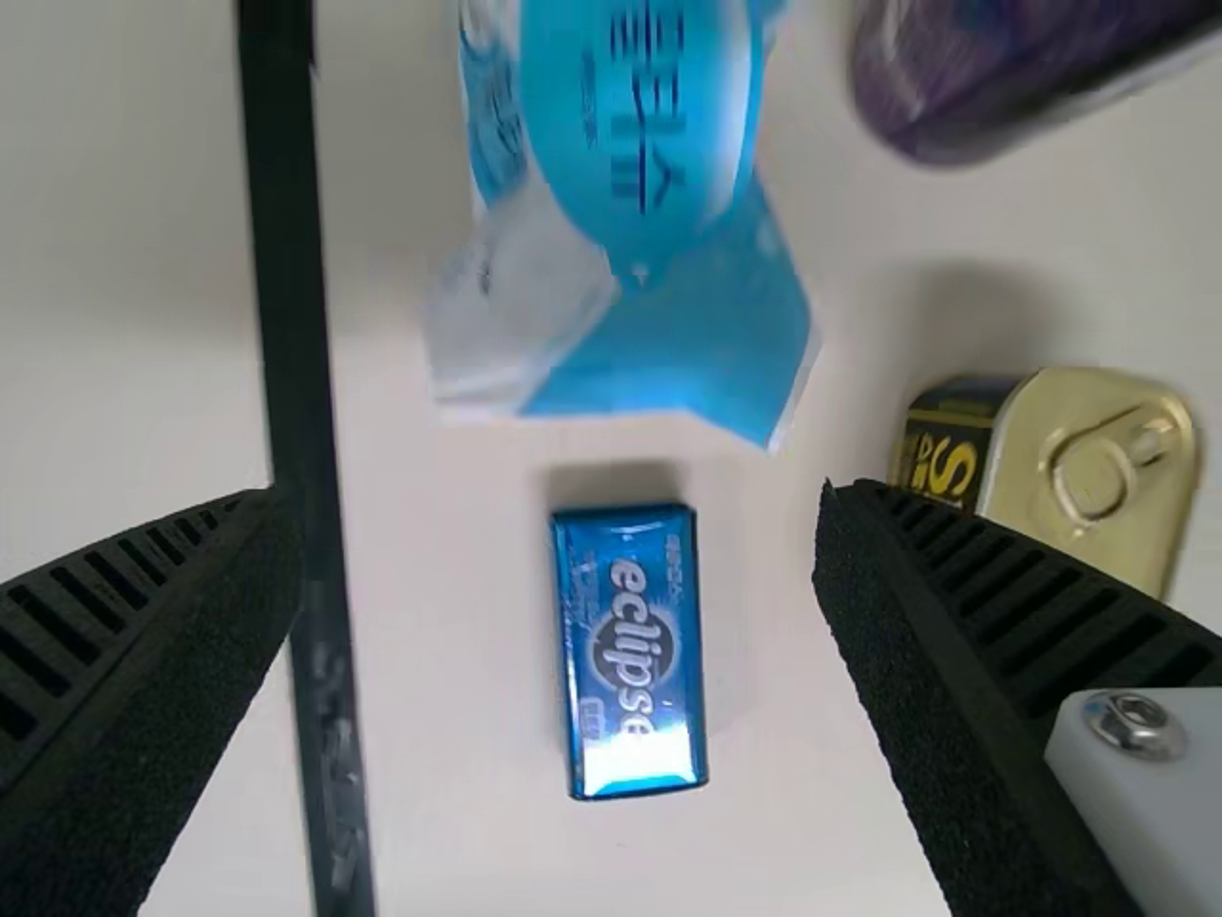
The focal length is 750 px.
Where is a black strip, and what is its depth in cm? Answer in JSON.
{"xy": [273, 27], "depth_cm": 19.1}
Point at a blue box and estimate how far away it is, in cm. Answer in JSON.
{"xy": [625, 562], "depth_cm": 19.9}
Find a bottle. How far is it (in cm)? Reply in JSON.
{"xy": [957, 77], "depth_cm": 17.4}
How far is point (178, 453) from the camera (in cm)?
20.0
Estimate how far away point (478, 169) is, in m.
0.182
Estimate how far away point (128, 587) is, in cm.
8.7
